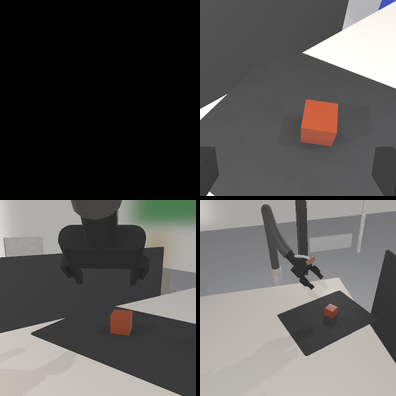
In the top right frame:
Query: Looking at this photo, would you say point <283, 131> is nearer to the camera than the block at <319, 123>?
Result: no
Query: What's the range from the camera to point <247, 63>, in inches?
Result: 30.7 in
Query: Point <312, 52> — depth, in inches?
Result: 16.9 in
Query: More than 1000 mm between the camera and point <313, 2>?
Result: no
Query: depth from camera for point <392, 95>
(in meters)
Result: 0.350 m
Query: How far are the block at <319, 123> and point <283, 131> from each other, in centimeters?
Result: 7.8 cm
